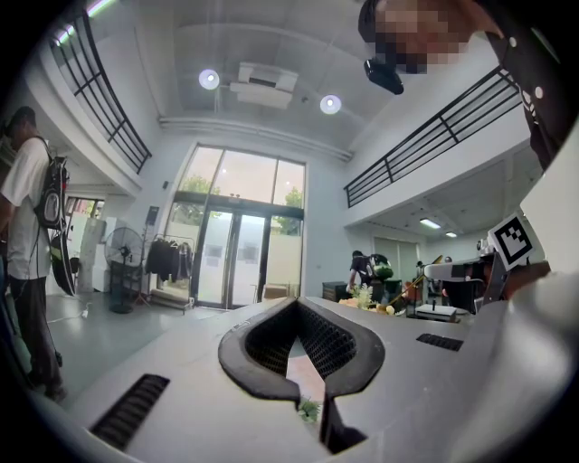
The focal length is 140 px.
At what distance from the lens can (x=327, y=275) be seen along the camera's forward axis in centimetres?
324.5

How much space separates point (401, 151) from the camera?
222.2cm

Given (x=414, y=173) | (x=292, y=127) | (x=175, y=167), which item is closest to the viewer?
(x=414, y=173)

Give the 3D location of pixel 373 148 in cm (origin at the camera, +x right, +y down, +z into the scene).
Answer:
(214.7, -214.8, 297.9)

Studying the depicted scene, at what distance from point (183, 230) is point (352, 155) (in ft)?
16.96

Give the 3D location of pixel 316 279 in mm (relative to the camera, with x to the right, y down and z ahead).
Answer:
(588, 1202, 3144)

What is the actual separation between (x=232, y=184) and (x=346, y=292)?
3.64 m

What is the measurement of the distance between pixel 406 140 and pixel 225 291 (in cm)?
505.9

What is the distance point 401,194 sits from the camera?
84.87 inches

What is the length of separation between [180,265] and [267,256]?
183.6 centimetres

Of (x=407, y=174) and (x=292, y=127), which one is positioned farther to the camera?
(x=292, y=127)

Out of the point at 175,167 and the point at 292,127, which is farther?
the point at 292,127

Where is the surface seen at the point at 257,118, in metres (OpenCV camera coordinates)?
(-1.035, -3.361, 3.392)

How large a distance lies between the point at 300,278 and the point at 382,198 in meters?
2.63

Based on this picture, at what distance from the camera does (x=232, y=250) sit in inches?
115.52

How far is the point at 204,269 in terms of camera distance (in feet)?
8.76

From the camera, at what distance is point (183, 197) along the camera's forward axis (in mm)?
2776

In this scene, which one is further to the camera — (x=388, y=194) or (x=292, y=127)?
(x=292, y=127)

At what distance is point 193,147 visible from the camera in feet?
9.79

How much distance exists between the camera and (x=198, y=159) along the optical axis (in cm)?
314.3

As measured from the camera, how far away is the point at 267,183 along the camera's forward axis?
11.750ft

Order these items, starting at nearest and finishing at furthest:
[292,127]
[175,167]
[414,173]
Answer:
[414,173]
[175,167]
[292,127]

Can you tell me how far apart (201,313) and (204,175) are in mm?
3248
